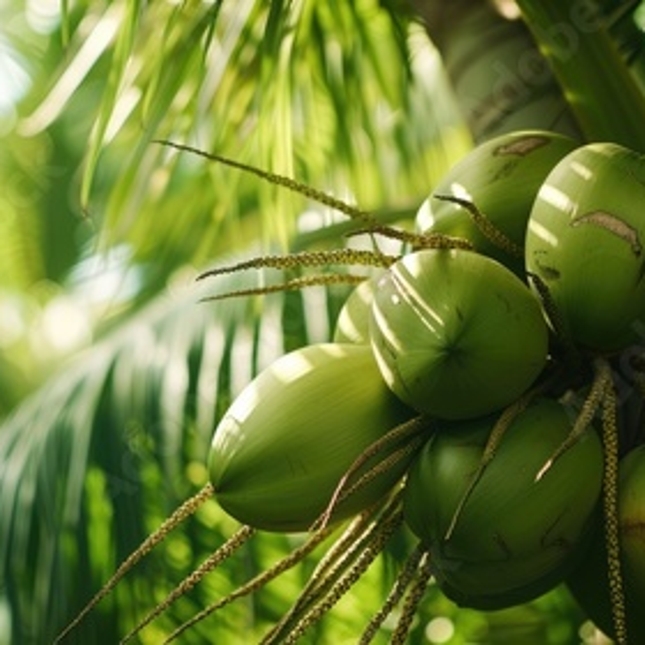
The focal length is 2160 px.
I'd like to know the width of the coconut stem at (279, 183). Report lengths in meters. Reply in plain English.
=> Around 0.01 meters across.
